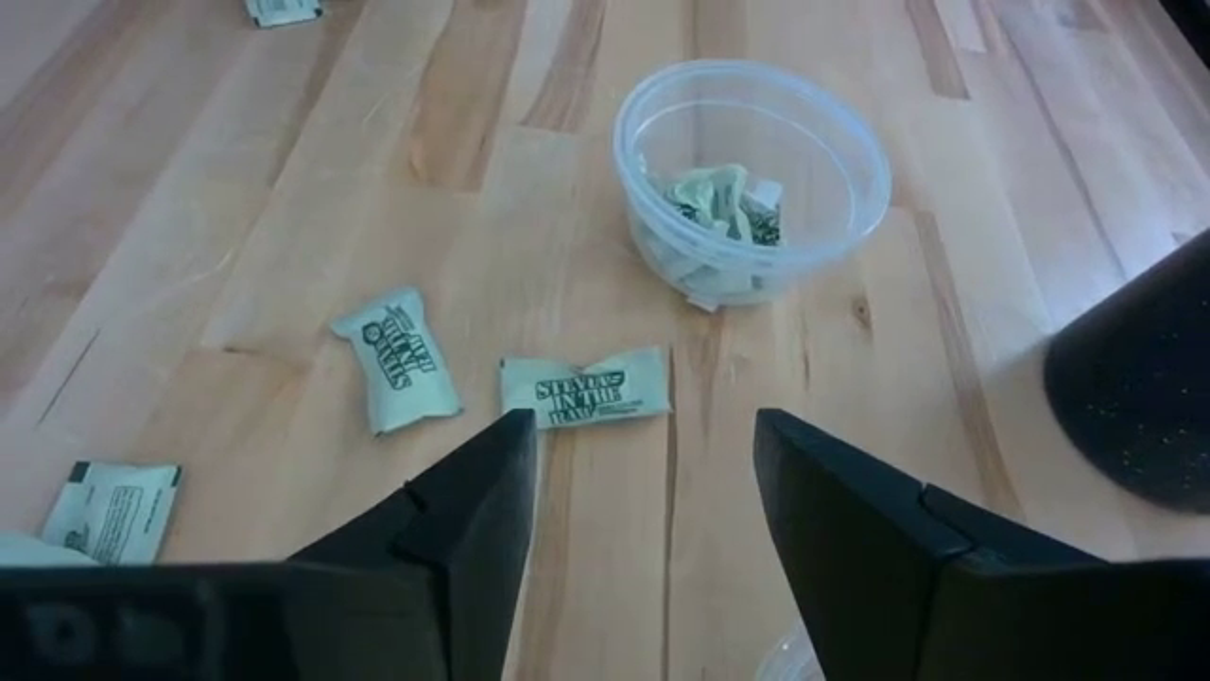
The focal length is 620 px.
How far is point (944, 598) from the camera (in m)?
0.06
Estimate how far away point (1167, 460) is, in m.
0.22
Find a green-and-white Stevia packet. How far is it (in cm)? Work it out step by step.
Location: (409, 384)
Endpoints: (365, 375), (438, 347)
Size in pixels = √((438 − 365)² + (375 − 347)²) = 78 px
Actual size ≈ 2.7 cm
Distance from the camera = focal length × actual size ÷ size in pixels = 620 × 2.7 ÷ 78 = 21.5 cm
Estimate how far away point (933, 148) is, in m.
0.33
